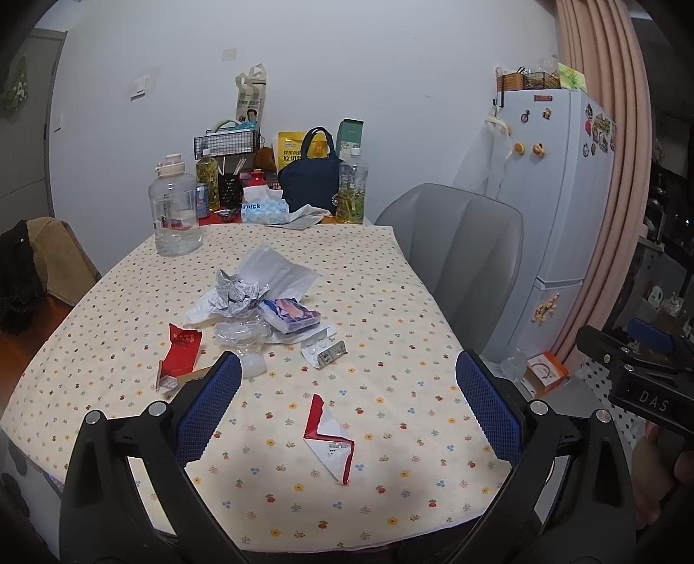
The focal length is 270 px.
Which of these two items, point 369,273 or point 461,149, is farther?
point 461,149

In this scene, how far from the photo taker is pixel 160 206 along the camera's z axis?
46.0 centimetres

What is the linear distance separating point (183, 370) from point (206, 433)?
0.783ft

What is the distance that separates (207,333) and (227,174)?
0.787 m

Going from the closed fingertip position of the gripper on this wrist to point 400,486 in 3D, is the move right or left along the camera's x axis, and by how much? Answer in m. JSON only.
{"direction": "right", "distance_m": 0.045}

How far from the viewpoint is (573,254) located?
0.879 meters

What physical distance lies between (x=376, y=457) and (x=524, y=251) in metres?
1.161

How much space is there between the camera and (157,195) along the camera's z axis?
44.6 centimetres

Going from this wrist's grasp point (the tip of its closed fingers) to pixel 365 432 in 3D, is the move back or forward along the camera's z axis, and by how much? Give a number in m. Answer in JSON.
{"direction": "forward", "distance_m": 0.090}

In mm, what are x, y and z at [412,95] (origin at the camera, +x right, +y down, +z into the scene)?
(303, -837, 989)

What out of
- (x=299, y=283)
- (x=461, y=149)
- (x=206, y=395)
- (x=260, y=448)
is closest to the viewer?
(x=206, y=395)

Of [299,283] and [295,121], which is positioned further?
[295,121]

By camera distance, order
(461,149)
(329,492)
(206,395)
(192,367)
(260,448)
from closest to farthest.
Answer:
(206,395)
(329,492)
(260,448)
(192,367)
(461,149)

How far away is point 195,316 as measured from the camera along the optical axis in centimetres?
31.9

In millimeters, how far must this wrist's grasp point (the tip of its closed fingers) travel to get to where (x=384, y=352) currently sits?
204

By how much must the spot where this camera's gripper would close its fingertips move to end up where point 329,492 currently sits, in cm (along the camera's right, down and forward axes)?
(-1.3, 13.8, 3.3)

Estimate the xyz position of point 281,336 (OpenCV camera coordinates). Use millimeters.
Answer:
(-78, 70, 310)

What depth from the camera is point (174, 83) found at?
76.9 cm

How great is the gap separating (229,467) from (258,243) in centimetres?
51.4

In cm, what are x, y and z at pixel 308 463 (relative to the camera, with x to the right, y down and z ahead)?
(-3.3, 15.9, 18.7)

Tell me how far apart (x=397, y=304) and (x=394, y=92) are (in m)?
1.046

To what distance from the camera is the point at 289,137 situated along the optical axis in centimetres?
87.7

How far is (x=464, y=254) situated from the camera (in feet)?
2.291

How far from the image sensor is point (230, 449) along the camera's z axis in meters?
0.185

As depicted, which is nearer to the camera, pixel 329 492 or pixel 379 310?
pixel 329 492

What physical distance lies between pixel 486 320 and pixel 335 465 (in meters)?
0.531

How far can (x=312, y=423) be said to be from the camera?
22.4 centimetres
